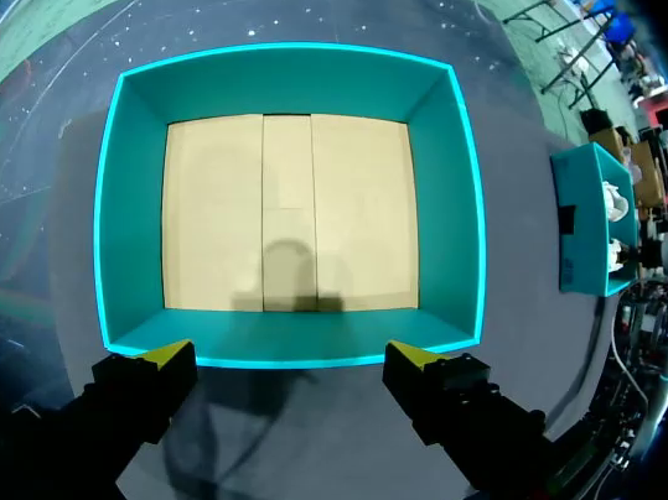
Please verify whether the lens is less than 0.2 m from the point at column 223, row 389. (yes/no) No.
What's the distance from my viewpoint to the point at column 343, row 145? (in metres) It's about 0.34 m away.
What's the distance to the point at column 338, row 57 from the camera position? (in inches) About 9 in from the camera.
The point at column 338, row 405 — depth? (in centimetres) The depth is 35 cm.
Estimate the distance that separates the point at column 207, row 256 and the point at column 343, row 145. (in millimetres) About 234 mm, straight-line.
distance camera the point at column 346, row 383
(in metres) Approximately 0.35 m.
